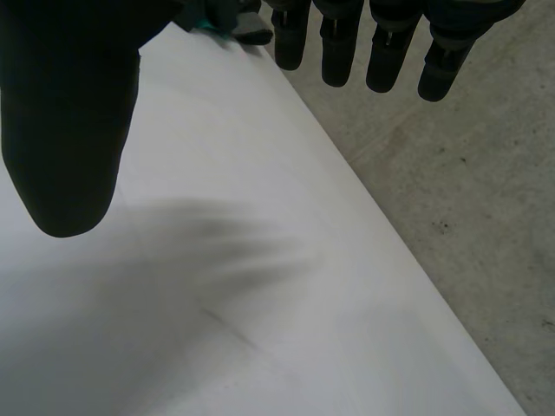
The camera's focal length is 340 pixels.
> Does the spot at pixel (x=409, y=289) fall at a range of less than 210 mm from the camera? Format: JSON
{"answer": false}
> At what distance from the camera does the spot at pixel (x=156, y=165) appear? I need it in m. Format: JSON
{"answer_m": 0.254}
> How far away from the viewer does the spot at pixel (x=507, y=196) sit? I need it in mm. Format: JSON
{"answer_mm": 551}
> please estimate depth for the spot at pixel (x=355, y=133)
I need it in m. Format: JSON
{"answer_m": 0.705}
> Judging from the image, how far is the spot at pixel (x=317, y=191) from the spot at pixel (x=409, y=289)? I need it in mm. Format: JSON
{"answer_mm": 196}
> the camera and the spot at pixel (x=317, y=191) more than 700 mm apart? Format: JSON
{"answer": false}
